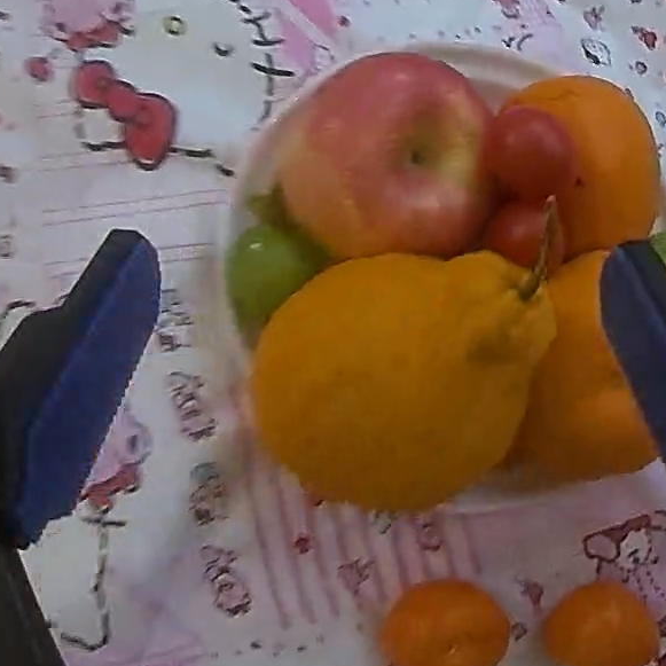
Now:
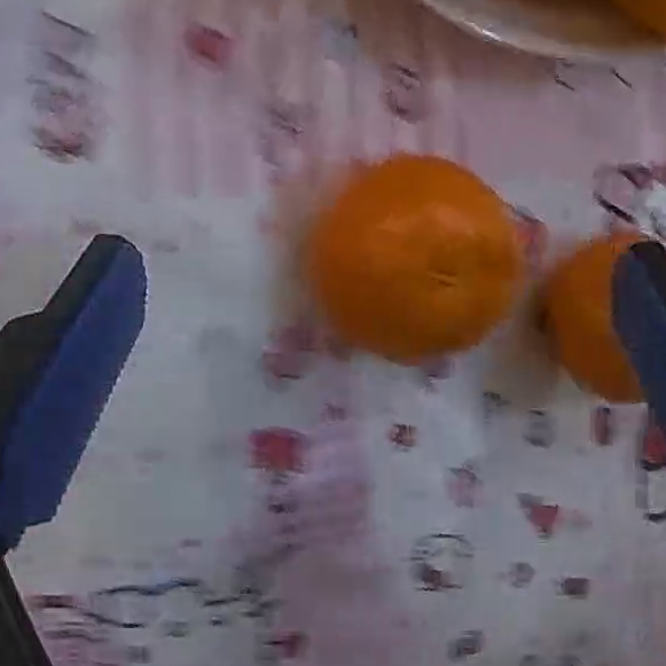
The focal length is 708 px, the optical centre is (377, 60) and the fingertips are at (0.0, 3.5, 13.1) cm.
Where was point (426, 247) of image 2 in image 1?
[442, 636]
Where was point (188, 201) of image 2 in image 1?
[310, 624]
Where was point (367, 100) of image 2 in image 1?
[406, 547]
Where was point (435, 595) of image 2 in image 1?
out of view
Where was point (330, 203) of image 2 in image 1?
[389, 616]
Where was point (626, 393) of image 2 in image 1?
out of view
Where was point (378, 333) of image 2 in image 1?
out of view
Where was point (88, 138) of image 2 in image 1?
[246, 602]
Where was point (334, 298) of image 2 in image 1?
[400, 663]
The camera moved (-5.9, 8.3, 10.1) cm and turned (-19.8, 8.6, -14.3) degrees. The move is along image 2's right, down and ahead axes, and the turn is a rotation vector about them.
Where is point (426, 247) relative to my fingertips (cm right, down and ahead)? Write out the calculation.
Same point in image 1: (442, 636)
Lens distortion: too large to triangulate
Depth by eye ≈ 13.1 cm
Right of the camera = (x - centre x) · depth / focal length = (426 - 377) · 13.1 / 708 = 0.9 cm
Down from the camera = (y - centre y) · depth / focal length = (247 - 60) · 13.1 / 708 = 3.5 cm
Offset = (right, down, depth) - fingertips = (0.9, 3.5, 13.1) - (0.0, 3.5, 13.1) = (0.9, 0.0, 0.0) cm
Between the fingers? yes
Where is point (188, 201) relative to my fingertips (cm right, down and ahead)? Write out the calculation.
Same point in image 1: (310, 624)
Lens distortion: too large to triangulate
Depth by eye ≈ 14.3 cm
Right of the camera ≈ -4.0 cm
Down from the camera ≈ 3.0 cm
Offset = (right, down, depth) - fingertips = (-4.0, 3.0, 14.3) - (0.0, 3.5, 13.1) = (-4.0, -0.5, 1.2) cm
Between the fingers? maybe
